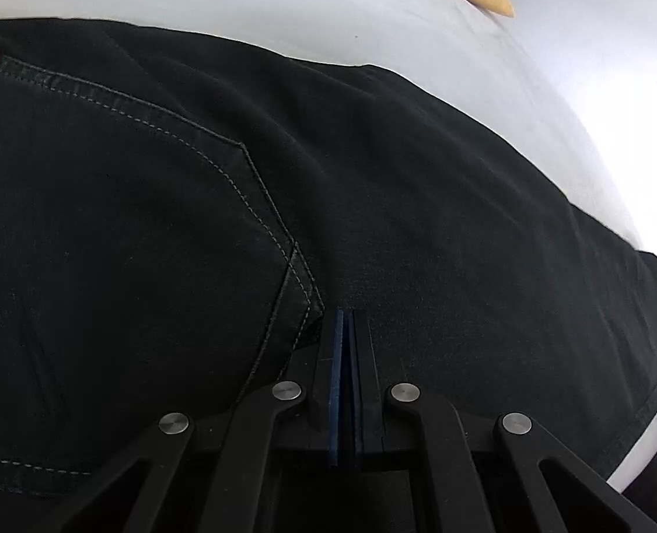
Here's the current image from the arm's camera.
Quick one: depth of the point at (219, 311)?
~11.6 cm
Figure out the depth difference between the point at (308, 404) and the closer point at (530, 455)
~2.4 cm
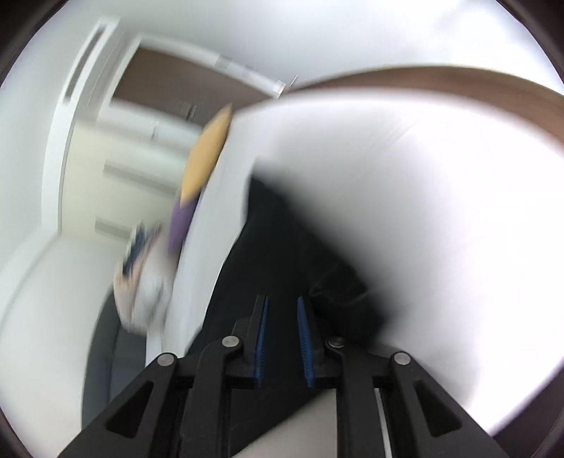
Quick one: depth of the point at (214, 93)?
~223.4 cm
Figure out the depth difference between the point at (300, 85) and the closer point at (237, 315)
~168.2 cm
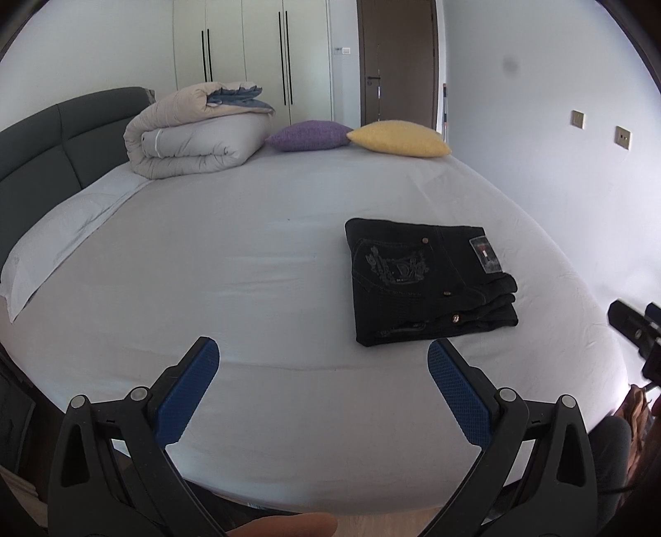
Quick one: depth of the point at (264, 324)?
~35.6 cm
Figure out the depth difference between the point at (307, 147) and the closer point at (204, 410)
~85.8 cm
